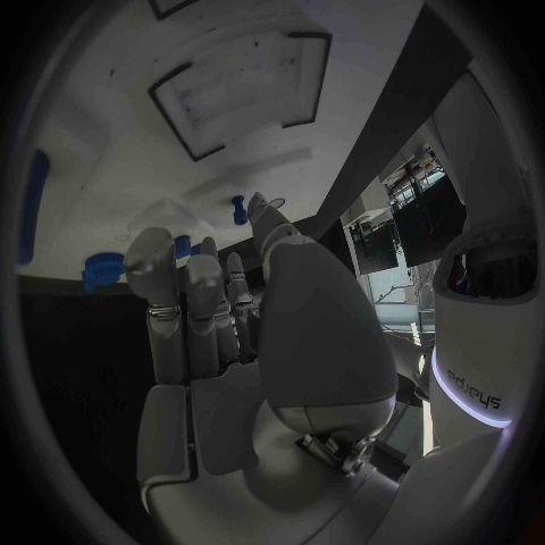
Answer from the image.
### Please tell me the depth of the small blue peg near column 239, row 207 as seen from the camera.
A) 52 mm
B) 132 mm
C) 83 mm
B

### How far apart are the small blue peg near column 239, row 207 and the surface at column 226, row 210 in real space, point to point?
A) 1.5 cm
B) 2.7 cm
B

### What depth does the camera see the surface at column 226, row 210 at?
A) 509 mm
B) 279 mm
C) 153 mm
C

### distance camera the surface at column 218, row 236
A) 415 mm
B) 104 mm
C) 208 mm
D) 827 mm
C

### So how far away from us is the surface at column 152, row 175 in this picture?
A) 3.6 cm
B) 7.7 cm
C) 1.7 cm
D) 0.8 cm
B

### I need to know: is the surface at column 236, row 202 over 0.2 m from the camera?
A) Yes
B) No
B

